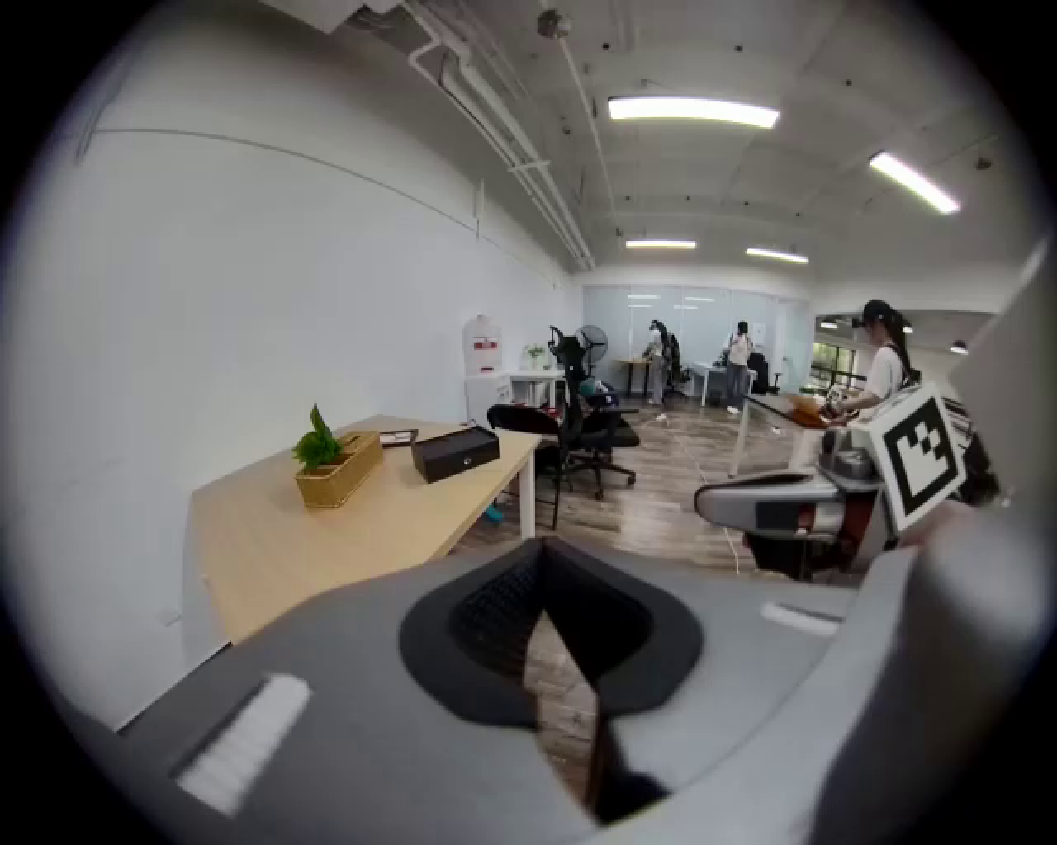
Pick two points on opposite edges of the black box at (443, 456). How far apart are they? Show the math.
Actual size ≈ 24.9 cm
Opposite edges: (415, 464), (497, 443)
Apparent size = sqrt((497 - 415)^2 + (464 - 443)^2) = 85 px
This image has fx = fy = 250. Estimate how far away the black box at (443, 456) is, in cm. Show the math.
Distance from the camera = focal length * actual size / apparent size = 250 * 24.9 / 85 = 73.2 cm
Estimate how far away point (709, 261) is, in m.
3.79
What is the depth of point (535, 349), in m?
3.23
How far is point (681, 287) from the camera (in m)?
4.20
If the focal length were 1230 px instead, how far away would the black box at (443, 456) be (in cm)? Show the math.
Distance from the camera = focal length * actual size / apparent size = 1230 * 24.9 / 85 = 360.3 cm
